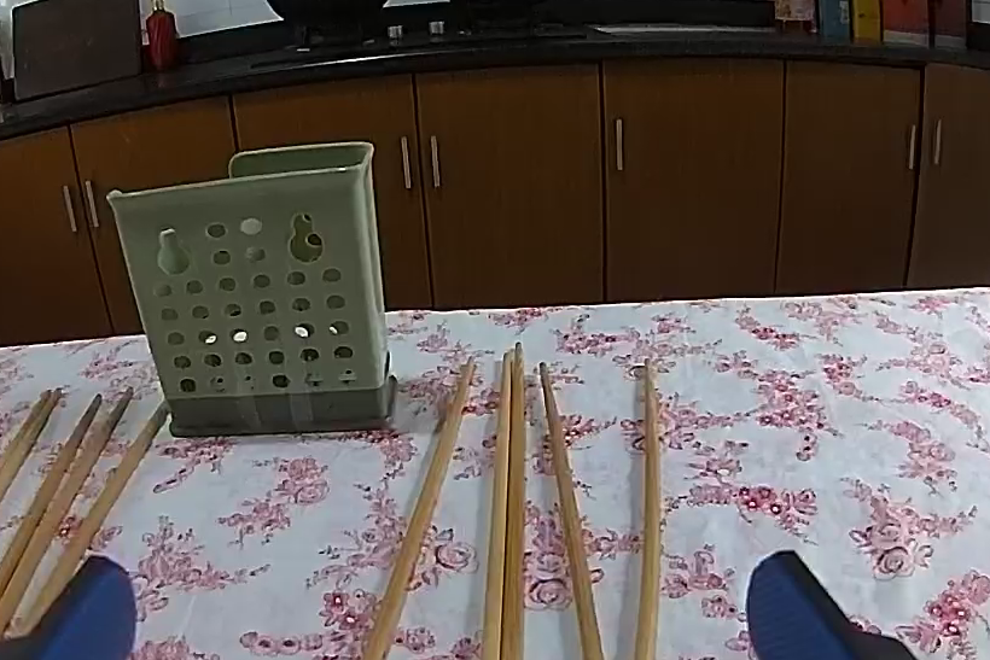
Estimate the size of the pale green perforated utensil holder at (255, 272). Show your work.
Physical size ≈ 15.2 cm
Edge pixels: (238, 154), (264, 432)
Apparent size = √((264 - 238)² + (432 - 154)²) = 279 px
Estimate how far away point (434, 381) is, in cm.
43.8
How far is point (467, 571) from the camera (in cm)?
29.0
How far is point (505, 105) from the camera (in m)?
1.414
